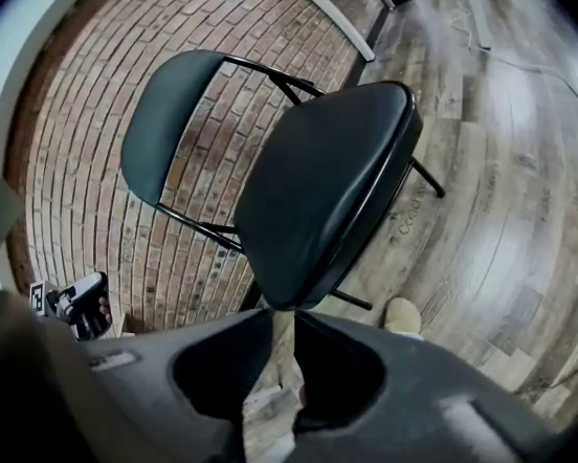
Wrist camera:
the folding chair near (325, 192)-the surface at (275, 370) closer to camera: the folding chair near (325, 192)
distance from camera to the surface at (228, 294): 83cm
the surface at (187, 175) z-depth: 52cm
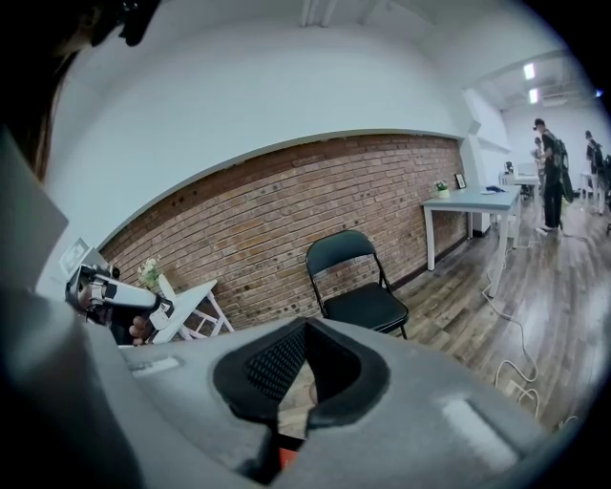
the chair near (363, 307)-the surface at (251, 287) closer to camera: the chair near (363, 307)
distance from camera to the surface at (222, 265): 94cm
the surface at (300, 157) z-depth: 91cm
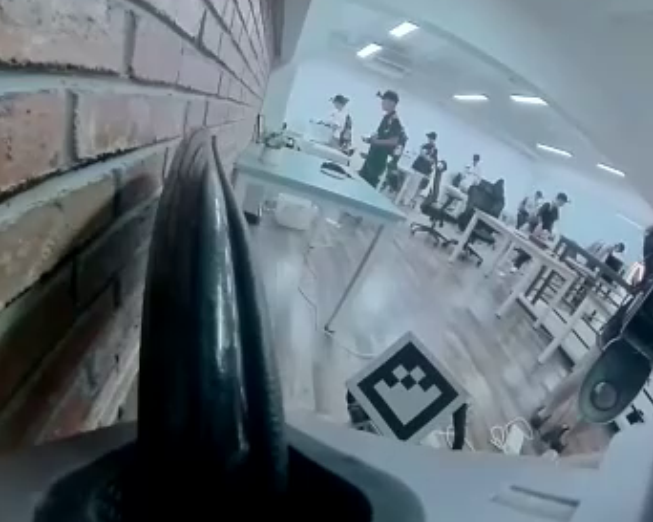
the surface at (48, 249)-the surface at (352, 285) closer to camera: the surface at (48, 249)
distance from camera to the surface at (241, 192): 126cm
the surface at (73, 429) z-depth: 18cm
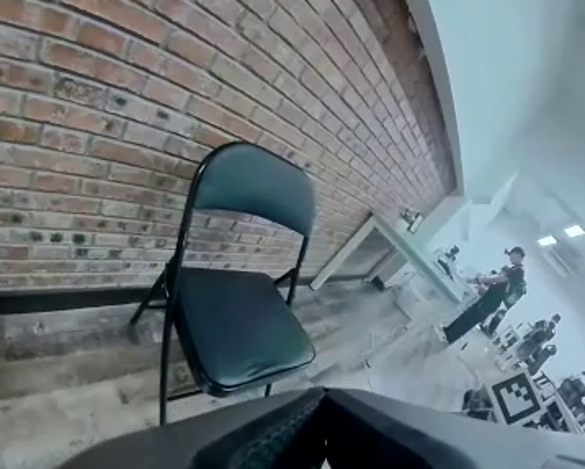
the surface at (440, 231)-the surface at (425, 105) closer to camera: the surface at (425, 105)
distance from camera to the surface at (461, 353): 280cm
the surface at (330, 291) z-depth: 200cm
